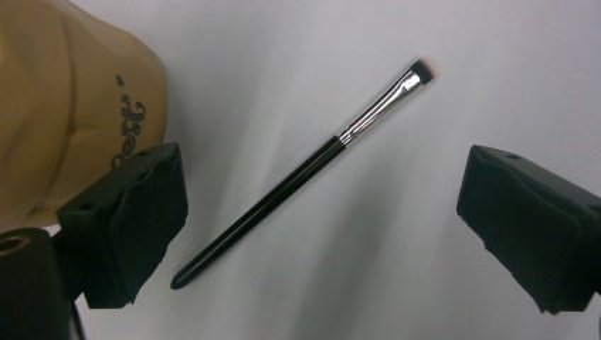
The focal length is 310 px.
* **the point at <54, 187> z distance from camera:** 8.4 centimeters
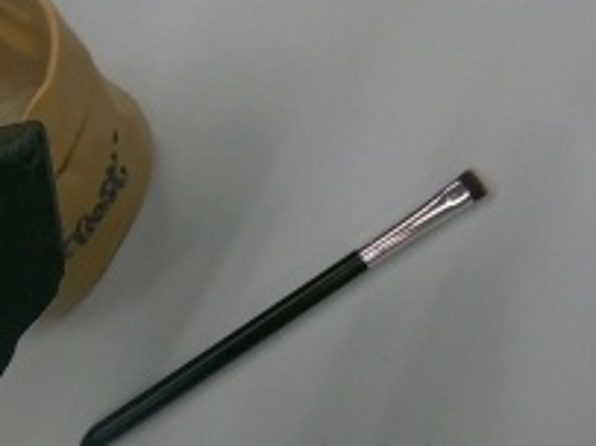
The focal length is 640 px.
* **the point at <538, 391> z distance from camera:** 19.1 centimeters
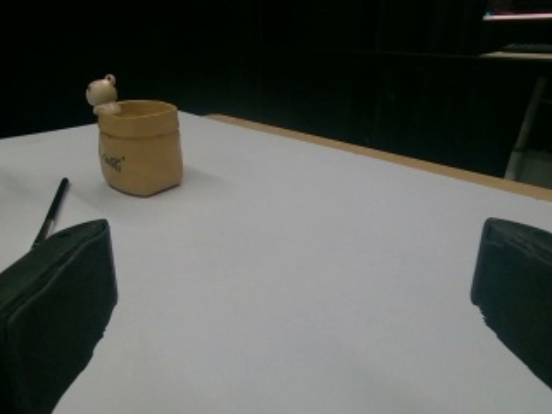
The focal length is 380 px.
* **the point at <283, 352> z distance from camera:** 18.7 centimeters
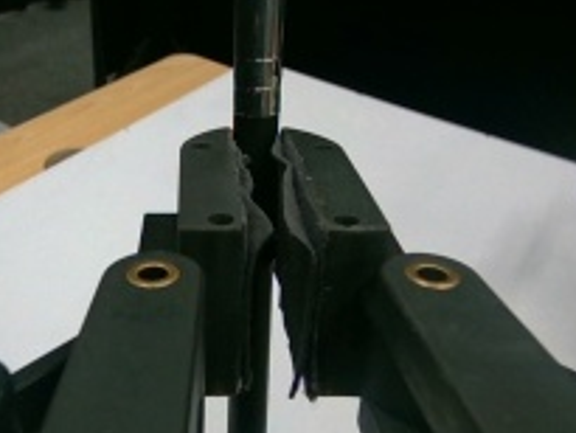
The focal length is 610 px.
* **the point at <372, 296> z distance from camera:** 8.1 centimeters
